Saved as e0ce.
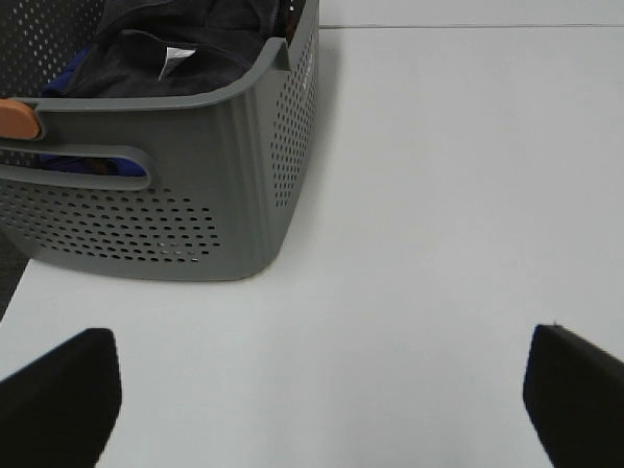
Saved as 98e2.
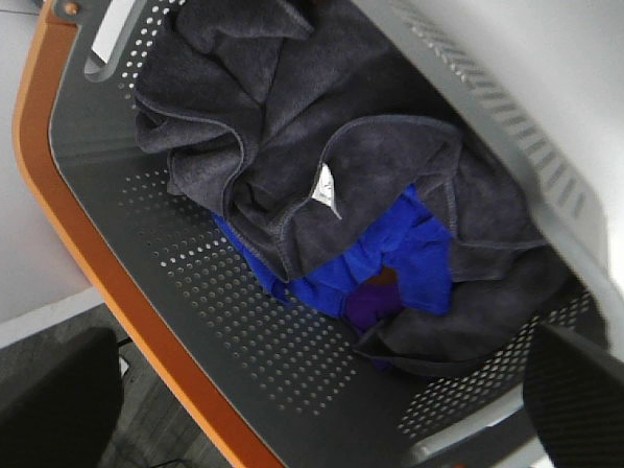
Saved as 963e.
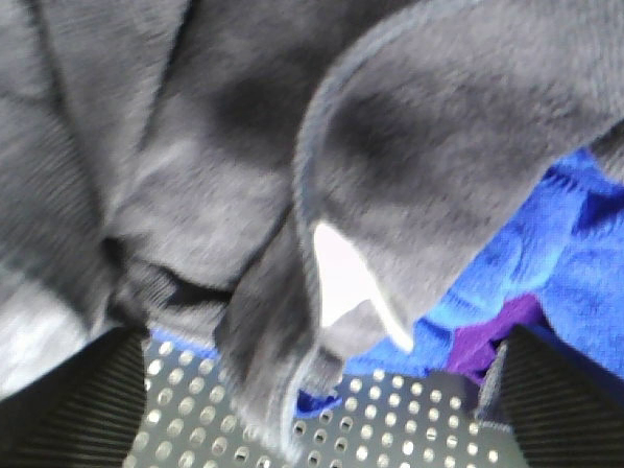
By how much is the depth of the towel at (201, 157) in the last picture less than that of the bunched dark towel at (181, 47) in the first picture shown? 31.3 cm.
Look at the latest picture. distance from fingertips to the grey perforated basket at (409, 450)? 15.1 cm.
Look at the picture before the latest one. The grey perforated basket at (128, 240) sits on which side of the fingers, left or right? Left.
